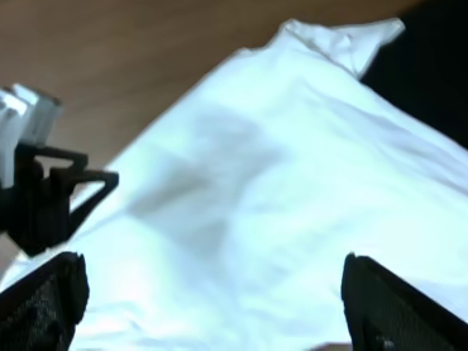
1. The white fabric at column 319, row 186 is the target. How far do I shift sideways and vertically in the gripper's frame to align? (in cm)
Move the gripper 11.0 cm right and 17.4 cm down.
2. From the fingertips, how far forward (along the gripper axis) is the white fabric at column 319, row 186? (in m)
That'd be 0.298 m.
